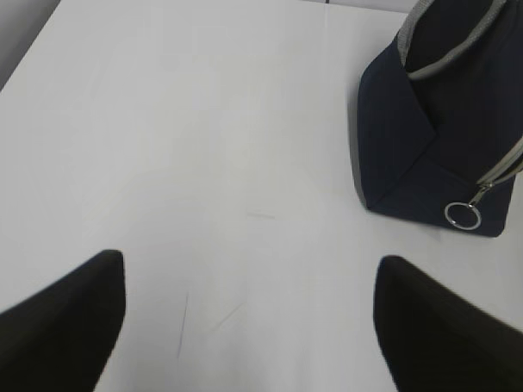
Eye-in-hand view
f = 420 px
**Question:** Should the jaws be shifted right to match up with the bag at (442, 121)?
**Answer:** Yep

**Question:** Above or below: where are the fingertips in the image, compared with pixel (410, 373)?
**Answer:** Above

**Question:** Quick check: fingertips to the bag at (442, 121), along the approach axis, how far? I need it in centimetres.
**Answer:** 22.7 centimetres

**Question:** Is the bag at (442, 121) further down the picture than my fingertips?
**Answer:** Nope

